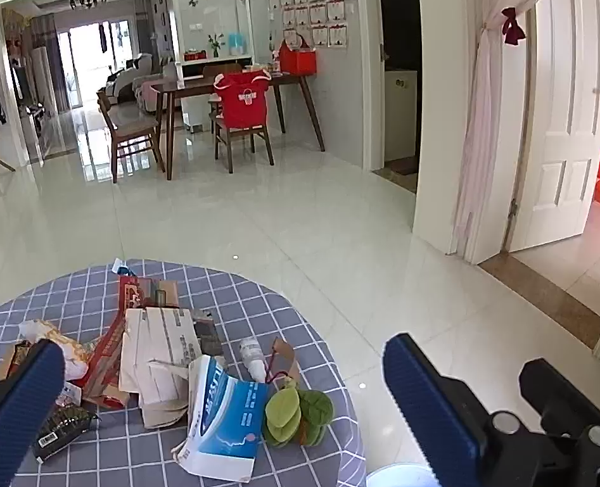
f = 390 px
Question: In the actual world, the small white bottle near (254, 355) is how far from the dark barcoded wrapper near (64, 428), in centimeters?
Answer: 22.2

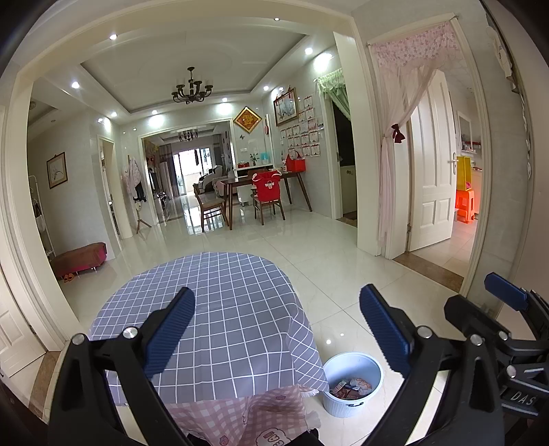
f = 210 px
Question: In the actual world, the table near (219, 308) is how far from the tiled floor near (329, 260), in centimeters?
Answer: 160.6

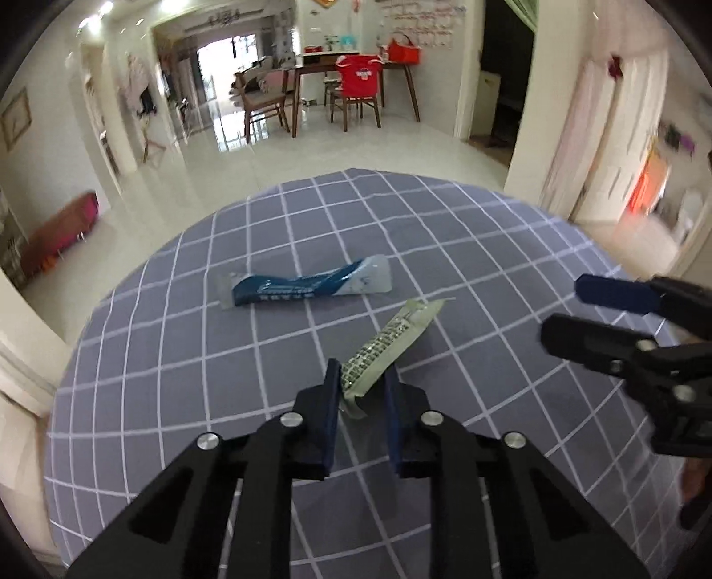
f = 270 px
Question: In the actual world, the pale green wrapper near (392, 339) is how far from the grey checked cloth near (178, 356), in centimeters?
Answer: 12.1

